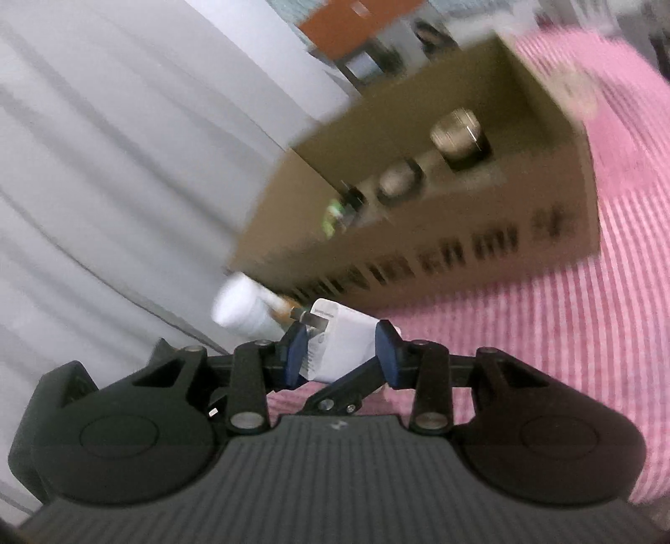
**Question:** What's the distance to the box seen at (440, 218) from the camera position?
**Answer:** Approx. 16.9 centimeters

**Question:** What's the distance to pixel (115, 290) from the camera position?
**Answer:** Approx. 90.7 centimeters

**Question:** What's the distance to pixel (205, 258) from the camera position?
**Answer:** Approx. 121.5 centimeters

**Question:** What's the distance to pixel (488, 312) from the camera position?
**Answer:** Approx. 22.1 centimeters

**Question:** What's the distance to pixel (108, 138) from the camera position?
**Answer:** Approx. 91.0 centimeters

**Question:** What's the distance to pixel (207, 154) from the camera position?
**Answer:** Approx. 123.1 centimeters

